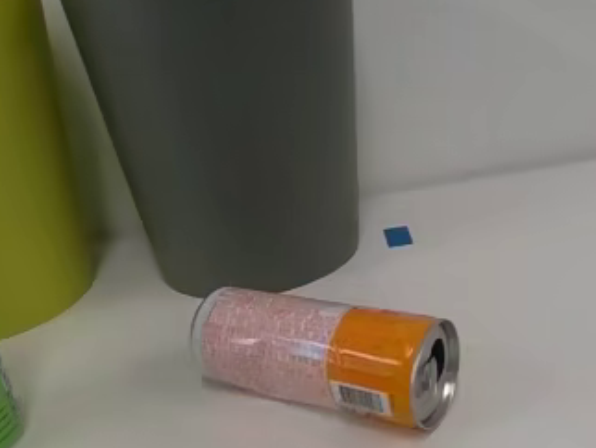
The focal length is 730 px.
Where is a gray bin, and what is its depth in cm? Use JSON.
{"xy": [228, 100], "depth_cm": 43.6}
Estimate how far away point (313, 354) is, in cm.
35.2
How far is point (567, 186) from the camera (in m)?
0.59
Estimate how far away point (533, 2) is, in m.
0.57
